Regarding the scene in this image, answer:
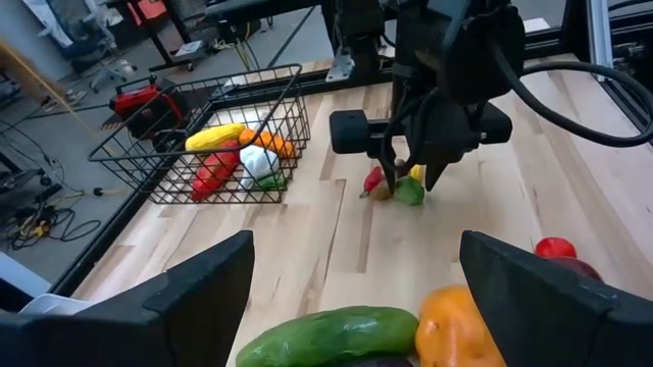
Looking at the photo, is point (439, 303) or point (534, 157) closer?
point (439, 303)

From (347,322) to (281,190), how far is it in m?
0.254

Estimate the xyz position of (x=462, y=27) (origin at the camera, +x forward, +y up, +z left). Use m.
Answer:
(0.211, 0.103, -0.086)

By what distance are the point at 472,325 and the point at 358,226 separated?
0.633 feet

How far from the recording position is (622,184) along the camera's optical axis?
35.1 centimetres

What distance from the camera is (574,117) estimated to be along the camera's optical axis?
445 mm

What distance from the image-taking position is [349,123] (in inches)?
13.23

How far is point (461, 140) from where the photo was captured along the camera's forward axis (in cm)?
27.9

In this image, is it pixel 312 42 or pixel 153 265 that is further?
pixel 312 42

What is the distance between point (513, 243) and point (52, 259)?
2.521m

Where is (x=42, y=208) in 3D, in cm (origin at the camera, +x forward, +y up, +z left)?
(248.6, -16.7, 218.4)

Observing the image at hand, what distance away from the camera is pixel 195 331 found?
70 millimetres

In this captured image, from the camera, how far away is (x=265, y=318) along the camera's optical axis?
34.6 centimetres

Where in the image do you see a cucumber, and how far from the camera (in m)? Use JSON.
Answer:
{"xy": [327, 334], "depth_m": 0.280}

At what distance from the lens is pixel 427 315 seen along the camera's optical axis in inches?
10.09

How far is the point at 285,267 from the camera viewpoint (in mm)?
388

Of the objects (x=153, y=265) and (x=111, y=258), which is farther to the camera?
(x=111, y=258)

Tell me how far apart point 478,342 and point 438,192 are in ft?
0.709
